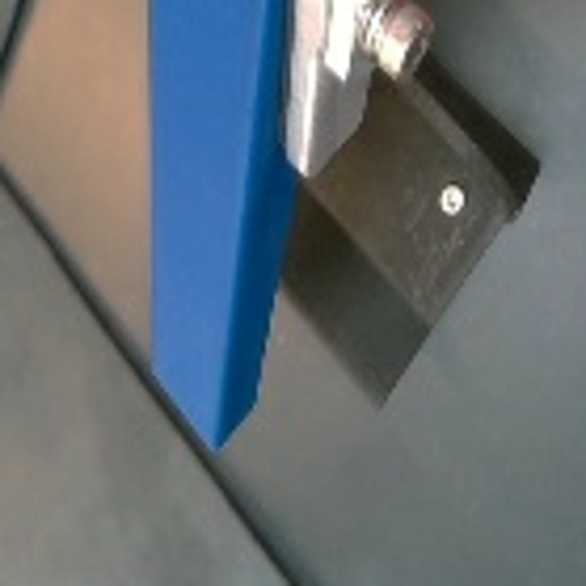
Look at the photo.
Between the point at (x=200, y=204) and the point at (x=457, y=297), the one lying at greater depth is the point at (x=457, y=297).
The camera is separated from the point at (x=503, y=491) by 0.34 m.
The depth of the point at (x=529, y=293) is 0.32 m.
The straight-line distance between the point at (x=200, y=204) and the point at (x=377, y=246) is 0.19 m.
